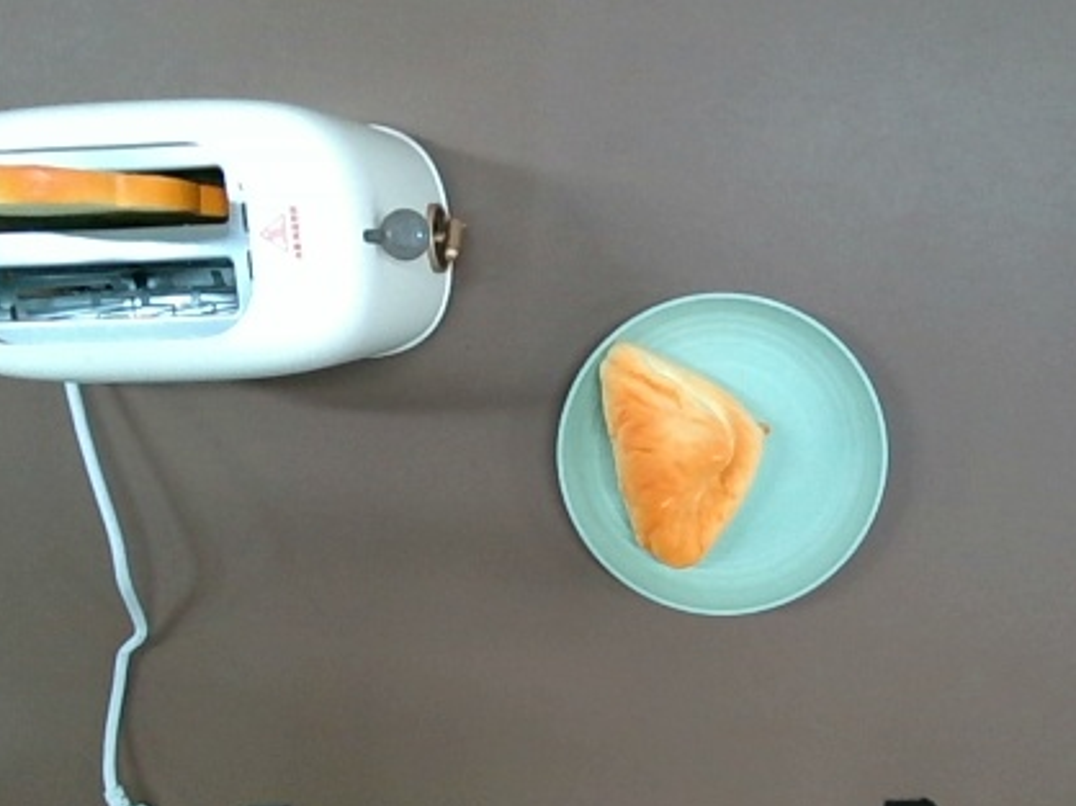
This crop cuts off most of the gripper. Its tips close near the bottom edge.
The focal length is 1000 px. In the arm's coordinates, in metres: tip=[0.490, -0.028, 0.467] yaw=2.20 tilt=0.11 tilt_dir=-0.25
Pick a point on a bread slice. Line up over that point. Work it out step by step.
Bread slice: pixel (688, 444)
Where the gripper would land: (711, 396)
Gap right in the picture ≈ -0.012 m
Gap up in the picture ≈ -0.026 m
Picture right, in the arm's axes = (cos(yaw), sin(yaw)) = (cos(2.20), sin(2.20)) = (-0.589, 0.808)
Picture up, in the arm's axes = (-sin(yaw), cos(yaw)) = (-0.808, -0.589)
Move = gap right · picture right + gap up · picture up = -0.012 · (-0.589, 0.808) + (-0.026) · (-0.808, -0.589) = (0.028, 0.006) m
Target = tip + move = (0.490, -0.028) + (0.028, 0.006) = (0.518, -0.022) m
Length of the move = √(0.028² + 0.006²) = 0.029 m
Lined up already (within 0.02 m)? 0.029 ≥ 0.02, so no
